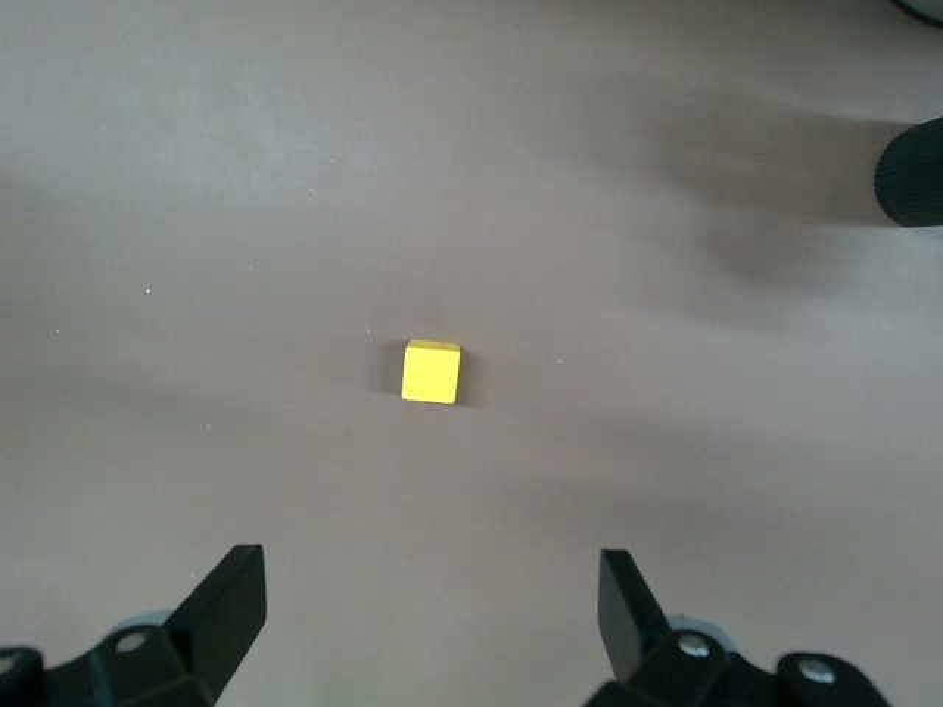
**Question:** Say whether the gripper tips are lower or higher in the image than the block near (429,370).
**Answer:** Lower.

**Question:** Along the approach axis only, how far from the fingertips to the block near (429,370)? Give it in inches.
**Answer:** Around 14.3 in.

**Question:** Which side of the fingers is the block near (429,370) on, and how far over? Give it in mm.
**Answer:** Left by 28 mm.

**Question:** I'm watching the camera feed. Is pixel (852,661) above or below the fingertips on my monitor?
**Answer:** Below.

